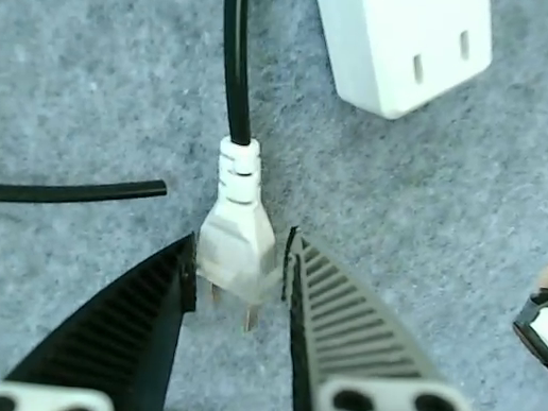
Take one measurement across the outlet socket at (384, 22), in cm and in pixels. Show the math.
Actual size ≈ 3.4 cm
Edge pixels: (322, 24), (490, 19)
Size in the image = sqrt((490 - 322)^2 + (24 - 19)^2) = 168 px
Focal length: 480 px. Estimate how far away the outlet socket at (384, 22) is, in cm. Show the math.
Distance from the camera = focal length * actual size / size in the image = 480 * 3.4 / 168 = 9.7 cm
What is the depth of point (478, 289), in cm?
18.2
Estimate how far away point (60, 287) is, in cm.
12.4
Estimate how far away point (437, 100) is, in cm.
13.1
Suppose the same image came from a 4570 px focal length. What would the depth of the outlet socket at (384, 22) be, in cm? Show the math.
Distance from the camera = focal length * actual size / size in the image = 4570 * 3.4 / 168 = 92.5 cm
